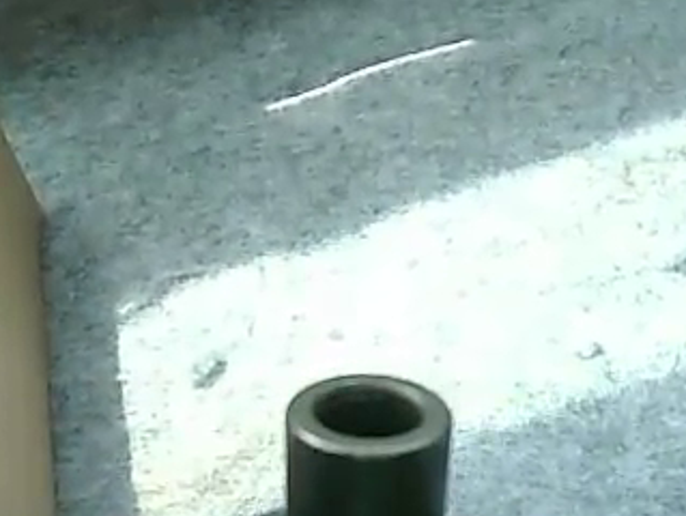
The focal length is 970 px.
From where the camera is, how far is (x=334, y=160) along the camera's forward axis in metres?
0.326

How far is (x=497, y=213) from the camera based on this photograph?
300 mm

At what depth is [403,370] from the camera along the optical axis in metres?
0.262

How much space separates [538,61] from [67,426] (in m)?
0.203

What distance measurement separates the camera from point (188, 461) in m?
0.251

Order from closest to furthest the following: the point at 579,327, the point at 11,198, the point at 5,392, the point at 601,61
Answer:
the point at 5,392
the point at 579,327
the point at 11,198
the point at 601,61

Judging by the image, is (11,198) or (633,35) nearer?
(11,198)

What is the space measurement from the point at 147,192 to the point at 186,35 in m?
0.086

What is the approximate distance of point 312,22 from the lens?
381mm

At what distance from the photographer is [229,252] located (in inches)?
11.88

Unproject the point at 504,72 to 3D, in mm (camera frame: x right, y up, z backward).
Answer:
(57, 65, -348)

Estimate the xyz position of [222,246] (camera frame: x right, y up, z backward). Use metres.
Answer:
(-0.037, 0.003, -0.304)

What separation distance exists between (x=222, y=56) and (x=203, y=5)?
36 mm

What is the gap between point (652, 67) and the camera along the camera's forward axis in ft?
1.118

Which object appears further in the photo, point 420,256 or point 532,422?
point 420,256

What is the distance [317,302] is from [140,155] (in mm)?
94

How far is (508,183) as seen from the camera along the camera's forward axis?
1.012 feet

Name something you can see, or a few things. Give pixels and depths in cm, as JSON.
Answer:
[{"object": "box", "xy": [18, 338], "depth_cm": 25.2}, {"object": "black sleeve", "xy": [364, 491], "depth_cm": 10.1}]
